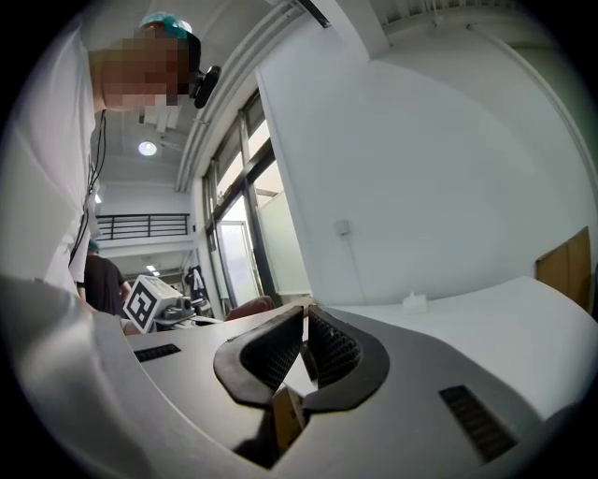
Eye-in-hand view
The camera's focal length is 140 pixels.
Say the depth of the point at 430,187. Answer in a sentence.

I'd estimate 0.55 metres.

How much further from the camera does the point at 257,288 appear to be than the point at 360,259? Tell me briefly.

Just about 2.18 metres.

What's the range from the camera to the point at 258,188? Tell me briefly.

Depth: 2.40 metres.

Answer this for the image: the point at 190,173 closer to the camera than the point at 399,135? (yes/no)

no

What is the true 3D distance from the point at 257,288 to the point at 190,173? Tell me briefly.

Close to 4.80 metres.

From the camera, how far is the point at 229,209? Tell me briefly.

Depth: 2.97 metres.

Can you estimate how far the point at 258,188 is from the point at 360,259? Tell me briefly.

About 2.20 metres.

